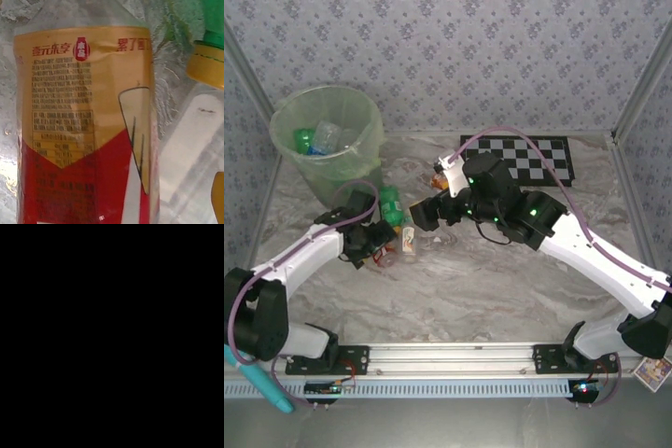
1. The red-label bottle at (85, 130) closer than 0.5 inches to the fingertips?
no
